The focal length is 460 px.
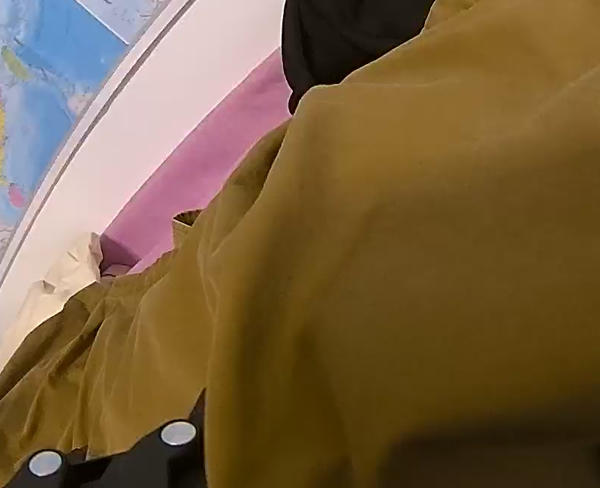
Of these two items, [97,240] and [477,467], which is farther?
[97,240]

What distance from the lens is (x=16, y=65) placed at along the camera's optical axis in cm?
42.2

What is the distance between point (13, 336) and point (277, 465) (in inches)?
19.94

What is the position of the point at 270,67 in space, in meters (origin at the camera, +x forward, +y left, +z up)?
(0.425, 0.031, 0.169)

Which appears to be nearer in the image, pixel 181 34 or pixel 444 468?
pixel 444 468

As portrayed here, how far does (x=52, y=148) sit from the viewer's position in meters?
0.50

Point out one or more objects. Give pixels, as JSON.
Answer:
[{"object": "garment", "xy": [578, 197]}]

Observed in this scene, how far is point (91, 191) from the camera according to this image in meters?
0.54

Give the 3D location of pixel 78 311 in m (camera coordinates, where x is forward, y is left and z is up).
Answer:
(0.387, 0.203, -0.061)

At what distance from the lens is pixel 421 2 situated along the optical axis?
0.24 metres

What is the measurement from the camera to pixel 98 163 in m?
0.51

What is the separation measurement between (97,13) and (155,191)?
0.21 metres

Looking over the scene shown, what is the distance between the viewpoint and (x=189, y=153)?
48.6cm

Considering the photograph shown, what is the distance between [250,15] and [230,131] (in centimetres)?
12.0

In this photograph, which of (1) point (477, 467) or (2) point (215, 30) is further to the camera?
(2) point (215, 30)

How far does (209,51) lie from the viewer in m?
0.43

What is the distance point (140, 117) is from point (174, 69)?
71 mm

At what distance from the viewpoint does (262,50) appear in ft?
1.40
